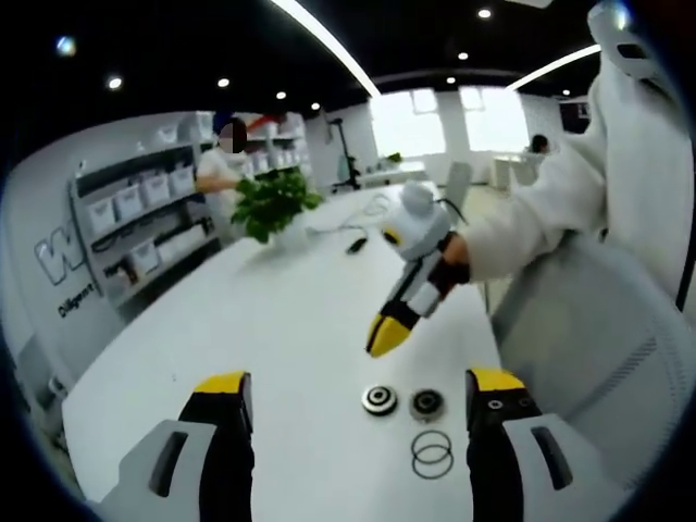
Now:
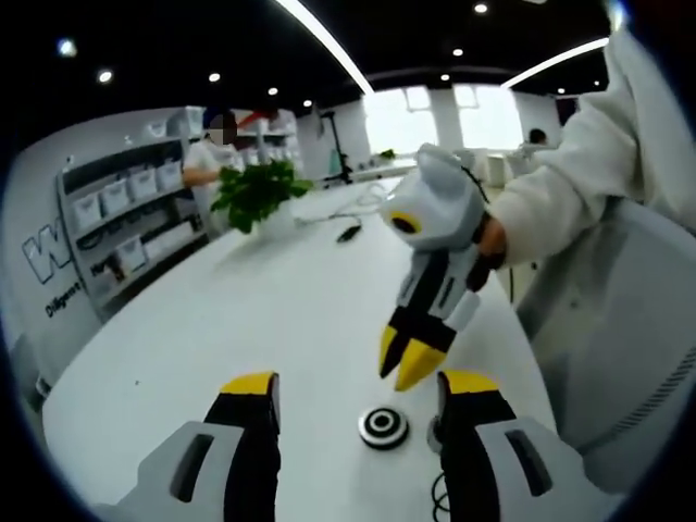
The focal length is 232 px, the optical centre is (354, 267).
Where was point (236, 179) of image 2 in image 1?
[253, 194]
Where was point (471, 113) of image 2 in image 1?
[477, 116]
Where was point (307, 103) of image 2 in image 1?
[315, 106]
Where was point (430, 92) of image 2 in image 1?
[436, 95]
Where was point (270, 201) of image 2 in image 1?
[284, 214]
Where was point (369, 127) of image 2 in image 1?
[376, 130]
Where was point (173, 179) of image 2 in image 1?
[185, 185]
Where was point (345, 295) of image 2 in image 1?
[353, 301]
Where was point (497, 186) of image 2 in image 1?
[501, 189]
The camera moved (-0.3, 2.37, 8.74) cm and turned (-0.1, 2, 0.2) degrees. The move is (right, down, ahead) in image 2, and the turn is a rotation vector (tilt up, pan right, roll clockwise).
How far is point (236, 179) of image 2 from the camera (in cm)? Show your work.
Match in image 1: (253, 194)
Lens distortion: too large to triangulate
Estimated depth: about 66.6 cm
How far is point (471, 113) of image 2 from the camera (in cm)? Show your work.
Match in image 1: (477, 116)
Lens distortion: too large to triangulate
Estimated depth: about 385.2 cm
